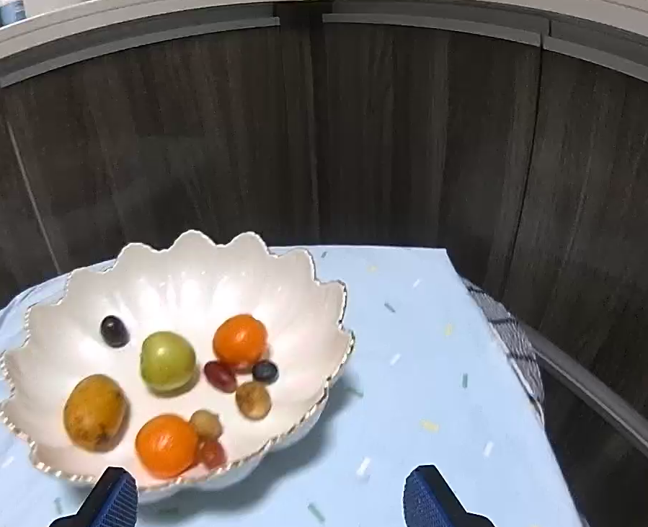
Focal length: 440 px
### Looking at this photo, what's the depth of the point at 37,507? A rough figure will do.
about 239 millimetres

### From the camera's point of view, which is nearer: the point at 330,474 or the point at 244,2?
the point at 330,474

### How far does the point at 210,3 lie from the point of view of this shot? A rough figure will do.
about 503 millimetres

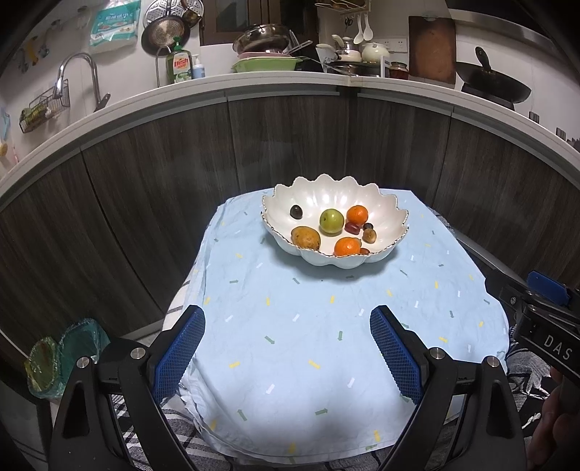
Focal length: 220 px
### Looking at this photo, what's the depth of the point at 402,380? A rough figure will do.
about 69 millimetres

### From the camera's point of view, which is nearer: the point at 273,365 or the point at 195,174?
the point at 273,365

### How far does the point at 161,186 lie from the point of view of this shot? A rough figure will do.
about 496 millimetres

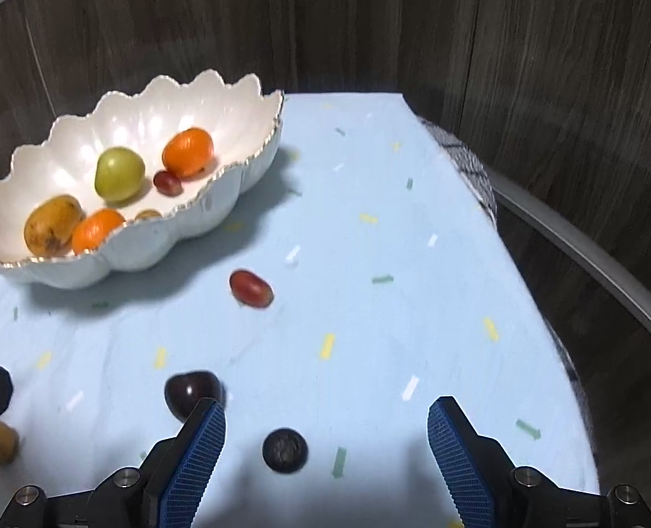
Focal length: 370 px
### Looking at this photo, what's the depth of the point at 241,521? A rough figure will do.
about 131 millimetres

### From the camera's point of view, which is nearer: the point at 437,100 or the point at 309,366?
the point at 309,366

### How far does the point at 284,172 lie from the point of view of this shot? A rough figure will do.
about 317 millimetres

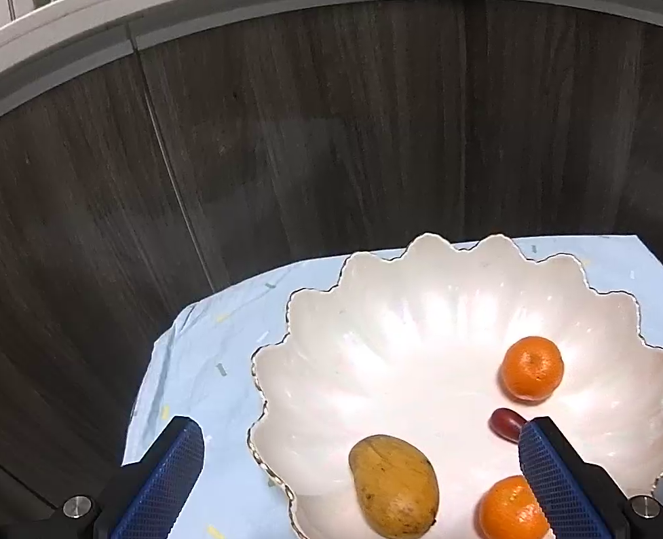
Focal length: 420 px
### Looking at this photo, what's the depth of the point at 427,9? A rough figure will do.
about 469 millimetres

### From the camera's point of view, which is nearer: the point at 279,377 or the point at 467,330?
the point at 279,377

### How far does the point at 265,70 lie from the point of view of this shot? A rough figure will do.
about 402 millimetres

